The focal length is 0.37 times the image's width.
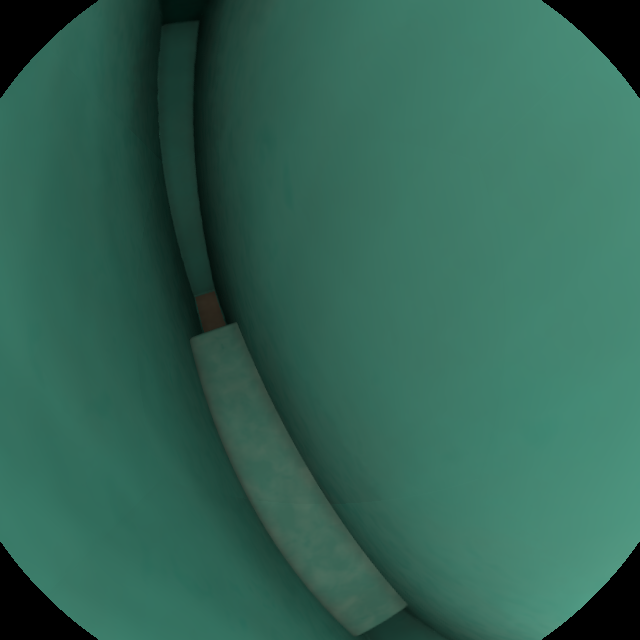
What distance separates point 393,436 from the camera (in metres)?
0.118

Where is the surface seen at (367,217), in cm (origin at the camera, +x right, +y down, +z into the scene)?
(1.9, -4.1, 8.6)

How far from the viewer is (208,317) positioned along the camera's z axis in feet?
4.409

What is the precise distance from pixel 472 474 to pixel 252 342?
1.587 feet

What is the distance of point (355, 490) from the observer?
0.216 meters

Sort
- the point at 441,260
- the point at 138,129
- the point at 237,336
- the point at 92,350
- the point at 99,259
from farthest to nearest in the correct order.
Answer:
the point at 237,336
the point at 138,129
the point at 99,259
the point at 92,350
the point at 441,260

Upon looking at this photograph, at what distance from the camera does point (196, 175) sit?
0.869 meters

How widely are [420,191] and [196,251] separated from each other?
1411 millimetres

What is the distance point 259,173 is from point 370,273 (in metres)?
0.148

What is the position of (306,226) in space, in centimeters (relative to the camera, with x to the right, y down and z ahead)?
(-0.8, -5.5, 13.1)

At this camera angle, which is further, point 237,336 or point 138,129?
point 237,336

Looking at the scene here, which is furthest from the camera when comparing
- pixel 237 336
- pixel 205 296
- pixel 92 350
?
pixel 205 296

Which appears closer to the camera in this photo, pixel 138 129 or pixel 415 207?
pixel 415 207

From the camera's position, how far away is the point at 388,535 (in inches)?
6.93

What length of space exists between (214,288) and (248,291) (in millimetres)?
1286

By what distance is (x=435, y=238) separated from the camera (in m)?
0.063

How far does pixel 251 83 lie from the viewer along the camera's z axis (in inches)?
4.92

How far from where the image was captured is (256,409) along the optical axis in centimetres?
54.5

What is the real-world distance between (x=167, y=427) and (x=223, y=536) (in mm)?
138

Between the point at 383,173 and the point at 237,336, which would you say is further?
the point at 237,336

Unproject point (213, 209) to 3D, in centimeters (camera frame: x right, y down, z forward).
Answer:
(-27.0, -28.0, 50.7)

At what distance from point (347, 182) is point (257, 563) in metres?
0.405

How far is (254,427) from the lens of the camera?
0.516 m
